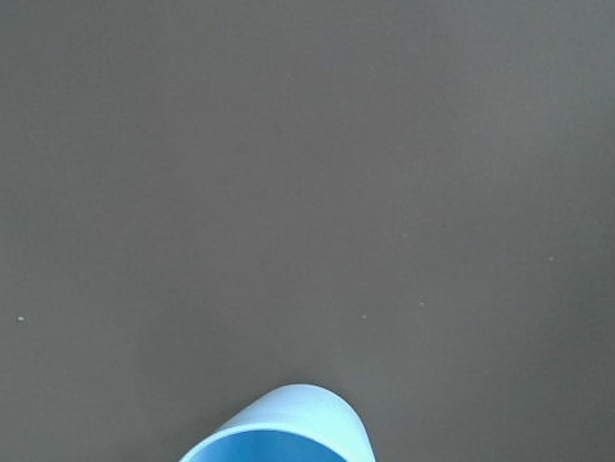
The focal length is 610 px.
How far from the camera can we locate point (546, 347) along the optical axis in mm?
257

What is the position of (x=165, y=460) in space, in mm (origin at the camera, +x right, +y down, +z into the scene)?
(-66, 107, 279)

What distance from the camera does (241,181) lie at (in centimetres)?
27.1

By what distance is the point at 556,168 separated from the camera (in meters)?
0.254

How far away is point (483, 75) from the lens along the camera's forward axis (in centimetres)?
25.7

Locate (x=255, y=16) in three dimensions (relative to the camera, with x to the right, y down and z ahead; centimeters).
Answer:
(-2.3, -9.4, 26.8)

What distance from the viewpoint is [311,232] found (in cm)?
26.8

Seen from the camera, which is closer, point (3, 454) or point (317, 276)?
point (317, 276)

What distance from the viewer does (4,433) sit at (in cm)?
28.9

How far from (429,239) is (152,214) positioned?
0.125m

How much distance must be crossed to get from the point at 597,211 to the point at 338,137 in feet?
0.359

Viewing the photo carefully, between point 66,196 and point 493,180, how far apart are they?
0.193 meters

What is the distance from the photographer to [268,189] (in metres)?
0.269

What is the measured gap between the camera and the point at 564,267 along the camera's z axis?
0.255 m

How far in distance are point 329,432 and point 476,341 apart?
90 millimetres

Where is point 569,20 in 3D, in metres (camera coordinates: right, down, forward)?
(0.106, -0.085, 0.252)

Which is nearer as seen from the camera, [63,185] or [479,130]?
[479,130]

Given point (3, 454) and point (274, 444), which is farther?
point (3, 454)

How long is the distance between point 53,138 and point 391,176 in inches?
6.24

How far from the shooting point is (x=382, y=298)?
0.868ft
